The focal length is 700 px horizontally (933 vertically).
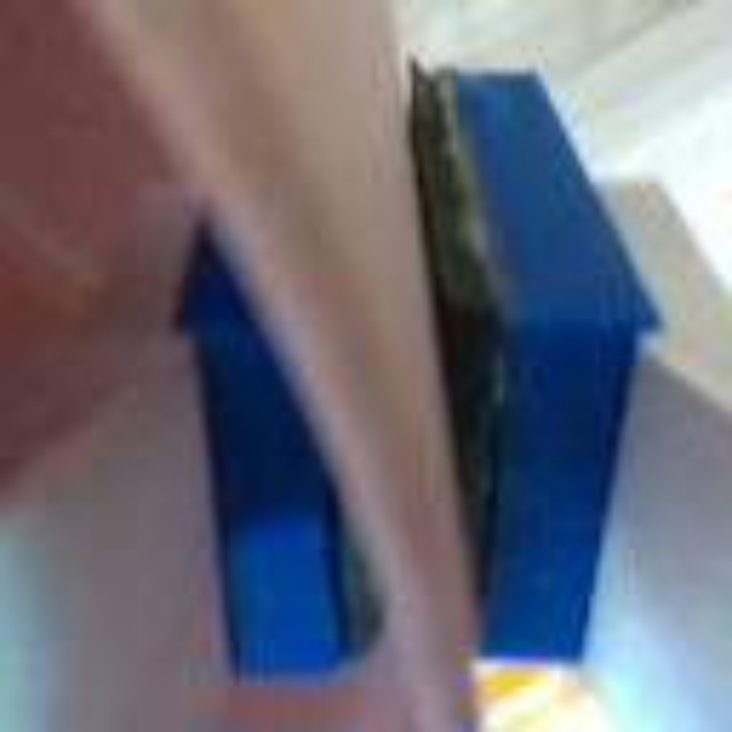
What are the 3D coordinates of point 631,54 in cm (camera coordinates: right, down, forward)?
(5.3, -4.6, 14.2)

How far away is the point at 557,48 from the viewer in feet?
0.469

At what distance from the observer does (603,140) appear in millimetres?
148

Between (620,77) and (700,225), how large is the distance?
34 millimetres

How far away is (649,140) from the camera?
149mm

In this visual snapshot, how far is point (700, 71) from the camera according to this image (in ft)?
0.477

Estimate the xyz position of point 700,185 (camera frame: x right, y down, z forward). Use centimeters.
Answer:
(7.3, -2.9, 15.5)

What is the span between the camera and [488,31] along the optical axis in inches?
5.80

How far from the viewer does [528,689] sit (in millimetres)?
200

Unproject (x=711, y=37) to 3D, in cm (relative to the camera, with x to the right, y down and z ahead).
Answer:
(6.9, -4.9, 14.3)

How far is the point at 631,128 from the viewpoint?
148 mm

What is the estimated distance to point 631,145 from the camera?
14.9cm

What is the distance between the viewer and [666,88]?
14.6 cm
